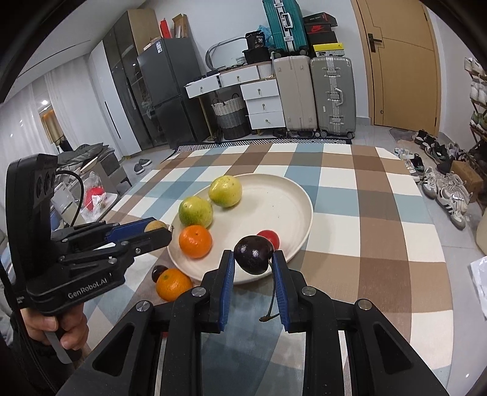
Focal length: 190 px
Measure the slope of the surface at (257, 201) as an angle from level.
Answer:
3 deg
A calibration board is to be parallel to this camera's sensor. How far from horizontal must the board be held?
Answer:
55 deg
